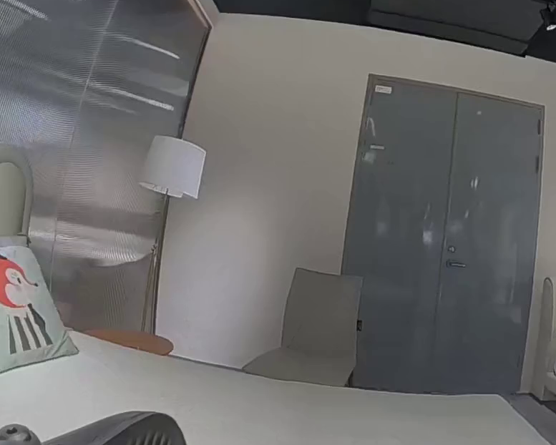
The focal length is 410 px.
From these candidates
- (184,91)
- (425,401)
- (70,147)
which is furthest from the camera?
(184,91)

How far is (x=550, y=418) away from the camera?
6.508 feet

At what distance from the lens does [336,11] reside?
10.058ft

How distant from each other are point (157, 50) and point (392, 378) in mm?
2793

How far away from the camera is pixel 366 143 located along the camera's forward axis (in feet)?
9.515

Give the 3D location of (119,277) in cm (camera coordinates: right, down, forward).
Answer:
(-103.0, 34.0, 253.1)

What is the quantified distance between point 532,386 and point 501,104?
2255mm

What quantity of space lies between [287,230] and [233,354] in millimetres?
989

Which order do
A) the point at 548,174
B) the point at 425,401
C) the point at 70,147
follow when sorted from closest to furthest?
the point at 425,401 < the point at 70,147 < the point at 548,174

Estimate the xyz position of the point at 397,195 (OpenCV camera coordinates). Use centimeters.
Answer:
(85.0, -19.4, 282.8)

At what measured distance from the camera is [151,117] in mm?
2712

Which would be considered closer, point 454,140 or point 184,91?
point 454,140

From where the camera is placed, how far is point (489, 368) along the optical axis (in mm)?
2600

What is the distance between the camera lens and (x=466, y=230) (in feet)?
8.880

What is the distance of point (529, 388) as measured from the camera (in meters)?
2.504

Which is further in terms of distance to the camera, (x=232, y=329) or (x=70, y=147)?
(x=232, y=329)

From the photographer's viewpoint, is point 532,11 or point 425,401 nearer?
point 425,401

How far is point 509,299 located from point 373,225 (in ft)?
3.825

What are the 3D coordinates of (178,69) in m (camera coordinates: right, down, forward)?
(-0.802, -1.110, 2.936)

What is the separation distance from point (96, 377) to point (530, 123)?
3169 millimetres

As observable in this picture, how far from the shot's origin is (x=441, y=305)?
8.887 feet

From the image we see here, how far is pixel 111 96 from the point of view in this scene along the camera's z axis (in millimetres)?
2239

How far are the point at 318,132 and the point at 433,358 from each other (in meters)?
1.866
